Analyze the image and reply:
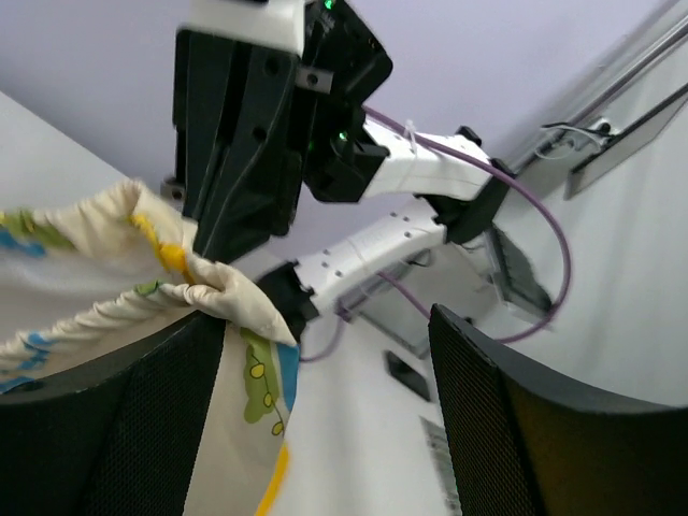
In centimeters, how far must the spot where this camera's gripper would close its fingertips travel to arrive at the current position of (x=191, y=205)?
8.3

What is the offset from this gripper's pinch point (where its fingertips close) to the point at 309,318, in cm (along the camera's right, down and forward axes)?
(-3.6, 5.6, 38.3)

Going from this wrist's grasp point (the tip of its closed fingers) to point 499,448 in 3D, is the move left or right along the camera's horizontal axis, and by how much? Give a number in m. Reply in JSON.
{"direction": "right", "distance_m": 0.037}

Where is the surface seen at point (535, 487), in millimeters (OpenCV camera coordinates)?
(31, 37, 67)

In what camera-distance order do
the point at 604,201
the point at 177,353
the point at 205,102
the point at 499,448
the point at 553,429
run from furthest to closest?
the point at 604,201 → the point at 205,102 → the point at 177,353 → the point at 499,448 → the point at 553,429

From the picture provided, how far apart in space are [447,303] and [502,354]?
1017mm

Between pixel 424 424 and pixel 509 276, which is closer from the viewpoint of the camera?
pixel 509 276

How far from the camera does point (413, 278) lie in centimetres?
101.0

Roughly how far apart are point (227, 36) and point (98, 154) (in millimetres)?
596

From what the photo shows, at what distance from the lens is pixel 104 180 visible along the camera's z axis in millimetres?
642

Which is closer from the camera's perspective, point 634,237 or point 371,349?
point 371,349

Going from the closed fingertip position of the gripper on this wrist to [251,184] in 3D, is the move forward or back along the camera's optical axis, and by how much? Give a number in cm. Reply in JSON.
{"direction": "forward", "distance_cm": 6.8}

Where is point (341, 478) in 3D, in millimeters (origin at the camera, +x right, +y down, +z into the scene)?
(-2, 307, 589)

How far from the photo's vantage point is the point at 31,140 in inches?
22.82

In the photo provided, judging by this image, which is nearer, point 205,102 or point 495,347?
point 495,347

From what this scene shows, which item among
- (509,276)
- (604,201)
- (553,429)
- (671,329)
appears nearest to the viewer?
(553,429)

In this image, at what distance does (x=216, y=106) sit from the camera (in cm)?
19.9

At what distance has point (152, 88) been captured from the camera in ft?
2.121

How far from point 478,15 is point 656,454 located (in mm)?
773

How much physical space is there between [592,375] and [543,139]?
970 millimetres

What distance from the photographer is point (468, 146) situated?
48.8 cm

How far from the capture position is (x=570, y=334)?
124.9 centimetres

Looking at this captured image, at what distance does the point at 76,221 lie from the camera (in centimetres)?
15.9

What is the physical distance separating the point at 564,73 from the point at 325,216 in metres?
0.508

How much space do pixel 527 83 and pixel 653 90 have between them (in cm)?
33.4

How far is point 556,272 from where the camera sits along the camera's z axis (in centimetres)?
110.7

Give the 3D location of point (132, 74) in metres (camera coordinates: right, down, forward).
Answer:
(-0.318, -0.282, 0.632)
